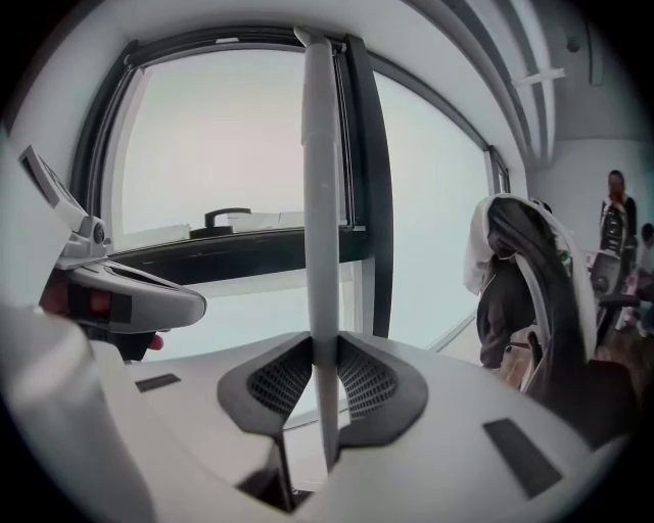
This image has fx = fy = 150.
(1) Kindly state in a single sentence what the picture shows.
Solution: The picture shows white robotic equipment and a vertical pole in front of large windows, with a garment-draped chair and people to the right.
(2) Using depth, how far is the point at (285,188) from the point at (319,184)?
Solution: ~39.2 centimetres
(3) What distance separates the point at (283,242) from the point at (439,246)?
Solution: ~78.6 centimetres
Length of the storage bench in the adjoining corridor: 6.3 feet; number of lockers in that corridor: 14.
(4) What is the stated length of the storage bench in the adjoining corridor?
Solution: The stated length of the storage bench is 6.3 feet.
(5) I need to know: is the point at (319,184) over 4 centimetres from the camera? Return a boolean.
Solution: true
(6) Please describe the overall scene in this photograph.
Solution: The photograph is a wide-angle view of an indoor room with pale walls and large, bright, dark-framed windows. White and dark mechanical parts occupy the foreground, with a pale vertical pole rising through the centre. On the right, a dark garment and a white one hang over a chair, and people are visible in the background.
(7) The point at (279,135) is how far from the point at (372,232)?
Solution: ~40.7 centimetres
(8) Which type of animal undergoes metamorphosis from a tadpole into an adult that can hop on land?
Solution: A frog undergoes metamorphosis from a tadpole into an adult that can hop on land.
